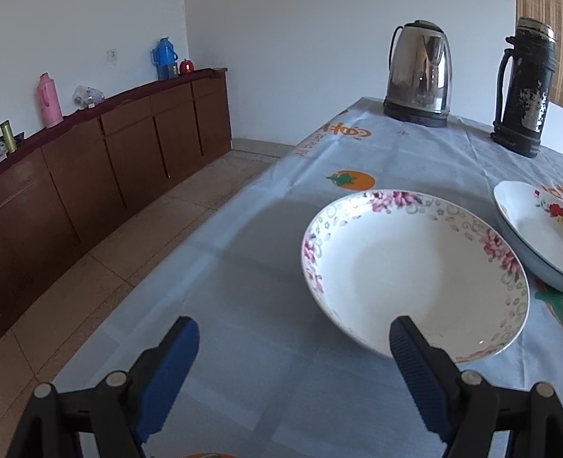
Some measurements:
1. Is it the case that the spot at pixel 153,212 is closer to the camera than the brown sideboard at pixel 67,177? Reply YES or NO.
NO
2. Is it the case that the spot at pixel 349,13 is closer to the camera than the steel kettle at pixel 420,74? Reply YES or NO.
NO
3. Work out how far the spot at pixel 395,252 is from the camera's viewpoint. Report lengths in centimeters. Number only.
22.3
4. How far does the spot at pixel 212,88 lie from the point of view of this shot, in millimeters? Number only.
2095
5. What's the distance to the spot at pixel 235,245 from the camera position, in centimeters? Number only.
24.3
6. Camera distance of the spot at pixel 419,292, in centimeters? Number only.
18.9
